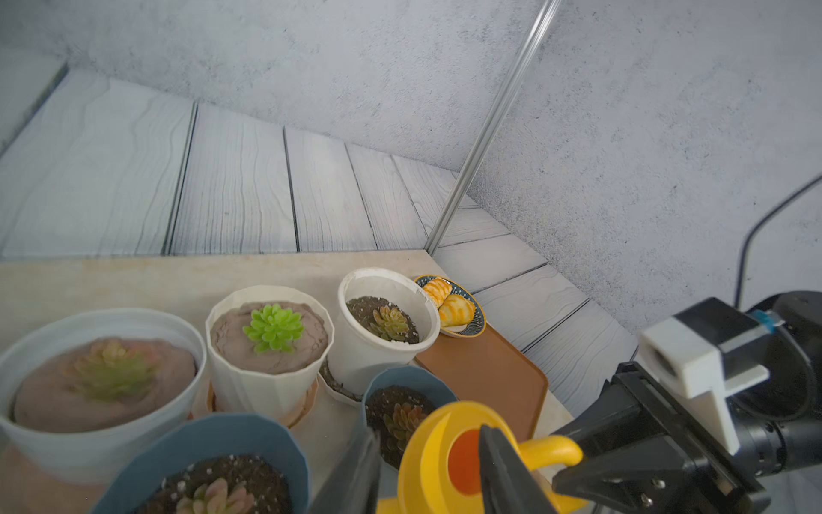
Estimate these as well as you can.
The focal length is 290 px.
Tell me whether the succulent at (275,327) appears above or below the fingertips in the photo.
above

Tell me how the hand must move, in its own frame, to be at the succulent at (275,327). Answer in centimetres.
left 17.2 cm, down 12.0 cm, forward 21.4 cm

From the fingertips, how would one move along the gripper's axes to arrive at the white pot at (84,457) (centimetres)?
left 25.8 cm, down 12.8 cm, forward 7.4 cm

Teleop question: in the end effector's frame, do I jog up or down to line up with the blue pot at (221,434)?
down

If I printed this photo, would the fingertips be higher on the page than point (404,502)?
yes

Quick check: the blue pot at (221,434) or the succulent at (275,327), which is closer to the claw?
the blue pot

